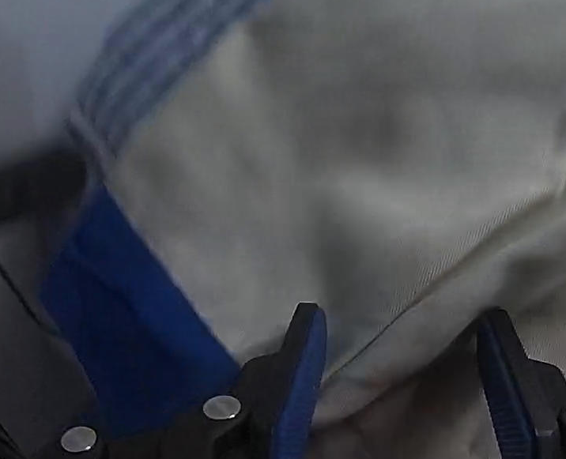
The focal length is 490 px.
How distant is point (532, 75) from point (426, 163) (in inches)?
2.01

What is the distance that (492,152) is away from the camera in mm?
153

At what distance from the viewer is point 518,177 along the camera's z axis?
0.146 metres

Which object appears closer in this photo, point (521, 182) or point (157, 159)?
point (521, 182)

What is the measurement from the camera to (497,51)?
0.159 m

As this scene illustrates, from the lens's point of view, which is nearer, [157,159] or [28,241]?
[157,159]

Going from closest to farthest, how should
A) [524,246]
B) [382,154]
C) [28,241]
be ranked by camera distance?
1. [524,246]
2. [382,154]
3. [28,241]

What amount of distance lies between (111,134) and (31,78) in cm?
10.9

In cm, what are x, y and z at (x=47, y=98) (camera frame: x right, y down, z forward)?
(-18.0, -9.1, 33.0)

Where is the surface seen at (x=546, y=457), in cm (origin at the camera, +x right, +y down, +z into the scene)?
(4.1, 3.9, 6.7)

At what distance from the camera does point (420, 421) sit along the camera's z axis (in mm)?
141

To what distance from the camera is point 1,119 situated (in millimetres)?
310

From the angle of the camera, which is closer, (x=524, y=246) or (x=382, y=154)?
(x=524, y=246)

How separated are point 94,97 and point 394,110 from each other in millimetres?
211

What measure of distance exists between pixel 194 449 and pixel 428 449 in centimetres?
8.9

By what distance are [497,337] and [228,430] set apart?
65 mm

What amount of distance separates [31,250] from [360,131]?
0.785ft

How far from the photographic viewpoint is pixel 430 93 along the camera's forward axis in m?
0.168

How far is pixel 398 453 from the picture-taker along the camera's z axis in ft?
0.463

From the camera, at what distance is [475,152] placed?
0.512 ft

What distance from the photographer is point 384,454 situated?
0.469ft

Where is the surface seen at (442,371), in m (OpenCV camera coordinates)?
(0.047, 0.045, 0.141)

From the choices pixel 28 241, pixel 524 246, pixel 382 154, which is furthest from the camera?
pixel 28 241
